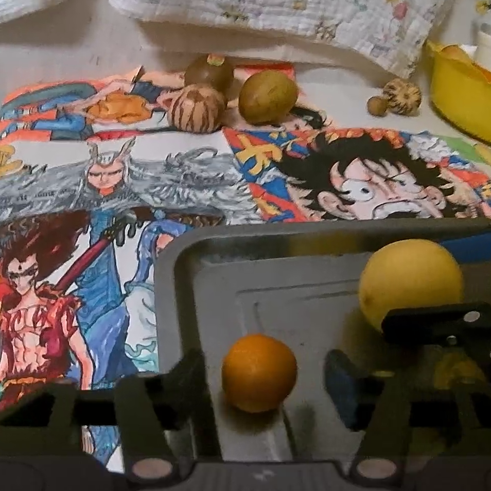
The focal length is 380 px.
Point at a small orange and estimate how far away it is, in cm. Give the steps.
Position in the image: (260, 372)
Endpoints: (222, 363), (294, 387)
Size in pixels = sqrt((294 - 222)^2 + (387 - 363)^2) = 76 px
True size: about 3.3 cm
Depth = focal length * true size / size in pixels = 380 * 3.3 / 76 = 16.5 cm
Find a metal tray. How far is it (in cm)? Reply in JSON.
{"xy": [179, 300], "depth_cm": 19.6}
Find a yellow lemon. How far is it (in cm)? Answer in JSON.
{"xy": [410, 282], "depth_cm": 17.8}
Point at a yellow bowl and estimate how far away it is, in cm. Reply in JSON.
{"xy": [488, 109], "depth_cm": 40.5}
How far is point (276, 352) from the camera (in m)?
0.159
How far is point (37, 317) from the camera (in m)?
0.182
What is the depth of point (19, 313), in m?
0.180
